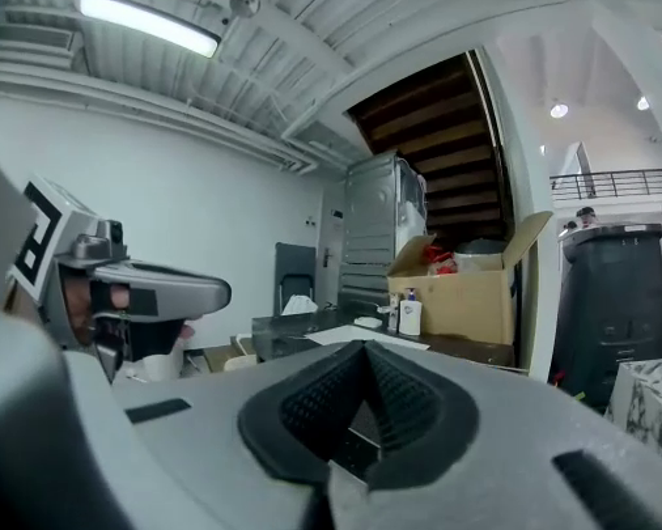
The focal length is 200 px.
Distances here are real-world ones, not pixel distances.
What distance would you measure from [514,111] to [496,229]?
1.840 m

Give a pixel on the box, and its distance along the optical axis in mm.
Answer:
(471, 300), 624 mm

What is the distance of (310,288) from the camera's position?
2.854m

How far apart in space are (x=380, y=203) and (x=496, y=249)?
0.991 meters

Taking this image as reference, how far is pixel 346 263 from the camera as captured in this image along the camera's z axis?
4.948 feet

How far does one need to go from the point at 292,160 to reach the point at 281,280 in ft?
5.330

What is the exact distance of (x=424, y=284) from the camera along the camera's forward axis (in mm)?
771

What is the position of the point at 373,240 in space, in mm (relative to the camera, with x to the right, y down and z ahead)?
(292, -171, 1327)

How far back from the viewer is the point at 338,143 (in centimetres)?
235.5

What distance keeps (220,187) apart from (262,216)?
25.30 inches

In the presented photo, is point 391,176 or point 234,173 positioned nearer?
point 391,176

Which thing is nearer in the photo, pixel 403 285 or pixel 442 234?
pixel 403 285

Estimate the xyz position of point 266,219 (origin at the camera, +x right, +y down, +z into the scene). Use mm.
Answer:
(-885, -604, 2600)

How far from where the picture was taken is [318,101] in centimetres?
147.8

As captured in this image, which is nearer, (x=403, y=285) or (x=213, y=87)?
(x=403, y=285)

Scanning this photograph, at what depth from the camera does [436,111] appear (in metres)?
1.305

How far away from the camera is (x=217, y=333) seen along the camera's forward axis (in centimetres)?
218.0

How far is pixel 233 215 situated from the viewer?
7.605 feet
